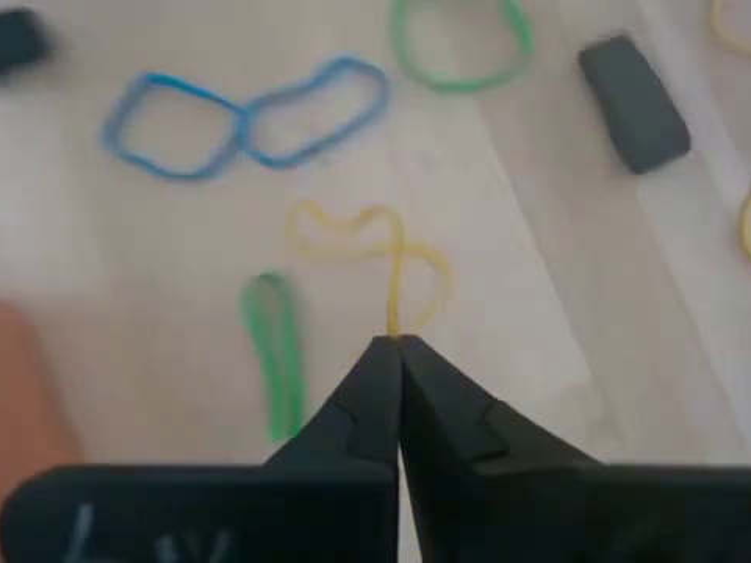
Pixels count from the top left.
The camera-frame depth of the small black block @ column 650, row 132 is 21.0 cm.
